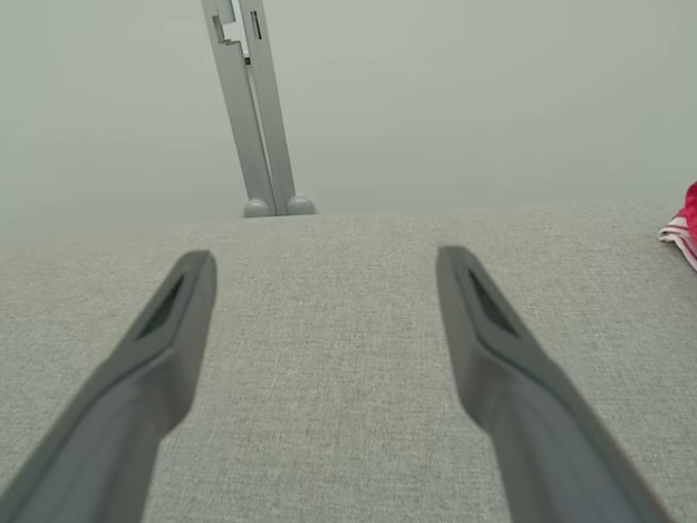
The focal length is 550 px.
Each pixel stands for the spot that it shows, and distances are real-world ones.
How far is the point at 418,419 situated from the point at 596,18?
0.580 meters

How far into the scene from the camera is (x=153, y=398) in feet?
0.256

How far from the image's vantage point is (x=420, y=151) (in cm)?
75.1

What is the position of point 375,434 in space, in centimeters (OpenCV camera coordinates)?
(1.2, 7.8, 25.6)

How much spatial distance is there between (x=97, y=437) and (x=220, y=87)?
0.727 metres

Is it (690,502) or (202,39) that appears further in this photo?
(202,39)

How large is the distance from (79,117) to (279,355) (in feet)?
2.105

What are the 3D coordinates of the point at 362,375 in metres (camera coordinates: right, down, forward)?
(0.007, 0.058, 0.288)

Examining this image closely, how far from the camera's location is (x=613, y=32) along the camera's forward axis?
0.647 m

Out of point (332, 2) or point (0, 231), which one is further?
point (0, 231)

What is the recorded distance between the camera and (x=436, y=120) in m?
0.726

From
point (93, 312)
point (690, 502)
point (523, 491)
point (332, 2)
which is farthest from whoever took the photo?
point (332, 2)

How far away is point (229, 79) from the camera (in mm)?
723

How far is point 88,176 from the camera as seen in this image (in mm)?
824

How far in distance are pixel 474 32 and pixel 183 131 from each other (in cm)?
41.4

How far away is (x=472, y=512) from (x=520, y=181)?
605mm

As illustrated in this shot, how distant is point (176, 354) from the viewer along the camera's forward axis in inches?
3.25

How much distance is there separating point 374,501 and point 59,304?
0.266 meters

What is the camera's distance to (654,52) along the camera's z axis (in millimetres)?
655

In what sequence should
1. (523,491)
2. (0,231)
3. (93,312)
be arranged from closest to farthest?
(523,491)
(93,312)
(0,231)

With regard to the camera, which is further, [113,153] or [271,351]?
[113,153]

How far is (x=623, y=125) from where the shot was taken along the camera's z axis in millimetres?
706

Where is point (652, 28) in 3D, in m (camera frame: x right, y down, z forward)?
(0.353, -0.270, 0.641)
